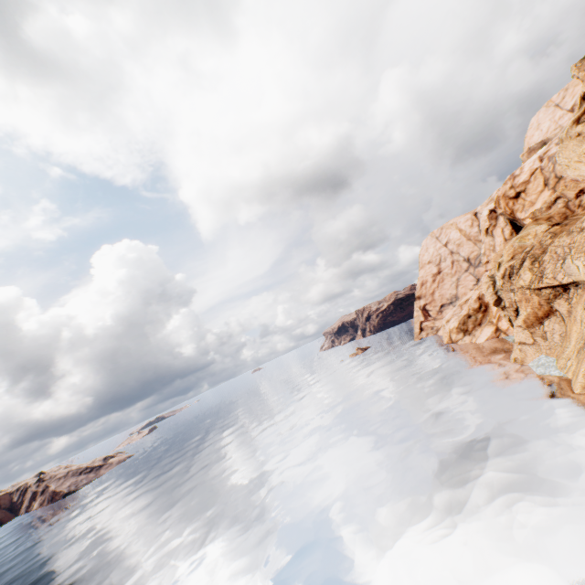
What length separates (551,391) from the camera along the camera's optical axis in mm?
28562

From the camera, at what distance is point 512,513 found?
17891 mm

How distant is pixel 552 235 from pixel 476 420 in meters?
26.8

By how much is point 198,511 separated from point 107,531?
2178cm

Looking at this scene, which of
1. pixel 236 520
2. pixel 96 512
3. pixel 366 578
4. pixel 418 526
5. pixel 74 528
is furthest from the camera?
pixel 96 512

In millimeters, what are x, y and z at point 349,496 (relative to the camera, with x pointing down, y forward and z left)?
(18825, 26953, -5264)

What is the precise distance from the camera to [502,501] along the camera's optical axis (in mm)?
19031

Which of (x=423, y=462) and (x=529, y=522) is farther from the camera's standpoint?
(x=423, y=462)

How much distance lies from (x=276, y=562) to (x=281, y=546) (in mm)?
1639

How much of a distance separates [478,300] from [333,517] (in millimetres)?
50398

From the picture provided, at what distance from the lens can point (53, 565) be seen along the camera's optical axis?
43875 millimetres

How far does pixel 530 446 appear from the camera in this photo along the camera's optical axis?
22672mm

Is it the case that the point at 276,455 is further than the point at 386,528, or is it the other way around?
the point at 276,455

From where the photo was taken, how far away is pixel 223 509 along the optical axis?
36.2 meters

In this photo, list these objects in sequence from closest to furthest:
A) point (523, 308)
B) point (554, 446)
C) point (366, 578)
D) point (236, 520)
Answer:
point (366, 578) < point (554, 446) < point (236, 520) < point (523, 308)

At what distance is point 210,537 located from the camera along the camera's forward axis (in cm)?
3114

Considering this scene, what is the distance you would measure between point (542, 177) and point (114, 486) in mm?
118764

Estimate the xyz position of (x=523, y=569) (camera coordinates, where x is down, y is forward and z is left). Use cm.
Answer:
(1385, 1466, -1156)

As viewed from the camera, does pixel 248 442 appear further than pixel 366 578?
Yes

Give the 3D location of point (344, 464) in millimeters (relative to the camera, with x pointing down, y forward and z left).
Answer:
(19568, 33219, -5865)

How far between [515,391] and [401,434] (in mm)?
12994

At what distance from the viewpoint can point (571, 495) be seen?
17.2m

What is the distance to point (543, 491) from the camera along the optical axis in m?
18.4
